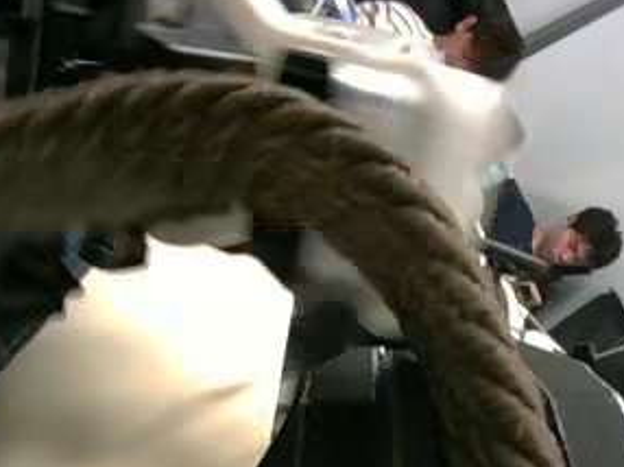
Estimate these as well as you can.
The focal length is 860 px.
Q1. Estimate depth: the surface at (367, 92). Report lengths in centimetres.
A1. I'd estimate 15.1 cm.

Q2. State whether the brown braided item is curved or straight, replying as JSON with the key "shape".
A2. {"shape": "curved"}

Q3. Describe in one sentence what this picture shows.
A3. A thick brown braided or rope-like strap curves across the view close to the camera, with a bright pale surface below it and two dark-haired people in a room behind, the scene appearing tilted sideways.

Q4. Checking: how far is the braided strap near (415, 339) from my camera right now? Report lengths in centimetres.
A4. Depth: 6.7 cm.

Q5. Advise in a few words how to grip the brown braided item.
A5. Pinch it firmly across its width.

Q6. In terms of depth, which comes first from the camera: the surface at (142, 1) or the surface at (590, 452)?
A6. I'd say the surface at (590, 452).

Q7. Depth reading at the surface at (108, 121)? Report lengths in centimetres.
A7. Somewhere near 7.4 cm.

